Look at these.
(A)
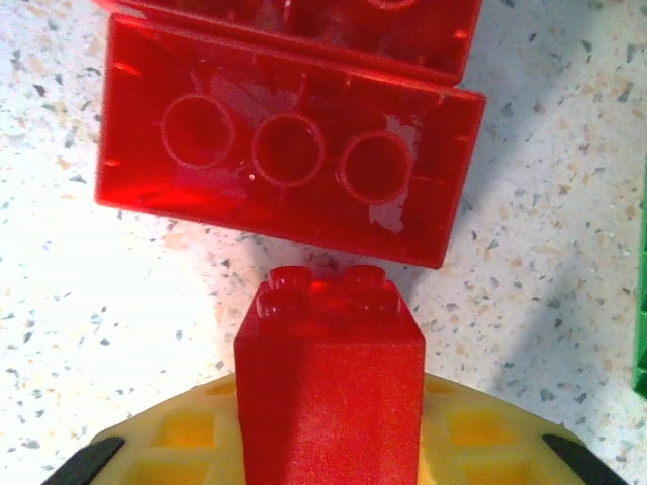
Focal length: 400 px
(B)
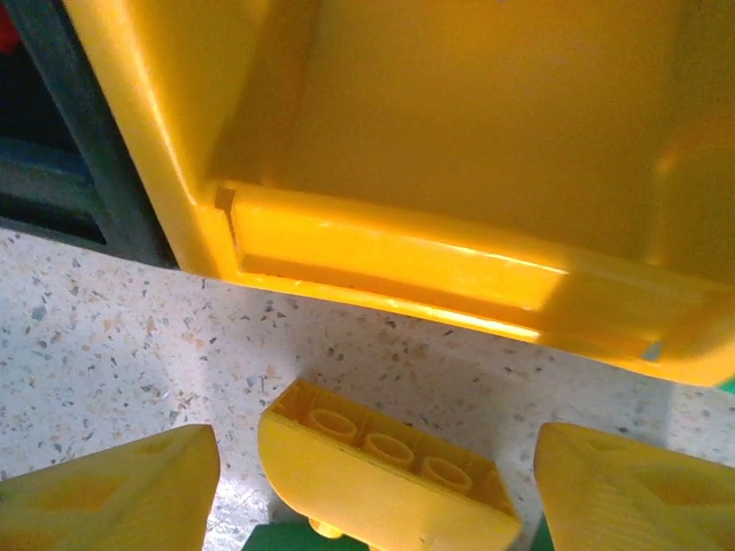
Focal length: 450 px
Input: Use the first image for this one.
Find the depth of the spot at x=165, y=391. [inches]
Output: roughly 4.1 inches
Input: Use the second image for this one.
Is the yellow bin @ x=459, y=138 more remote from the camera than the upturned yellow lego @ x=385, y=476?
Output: yes
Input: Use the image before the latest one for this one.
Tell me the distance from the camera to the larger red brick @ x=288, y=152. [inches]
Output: roughly 2.8 inches
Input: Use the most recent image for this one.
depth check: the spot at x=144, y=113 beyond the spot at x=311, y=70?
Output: no
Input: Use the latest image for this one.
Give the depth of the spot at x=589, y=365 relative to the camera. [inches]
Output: roughly 5.0 inches
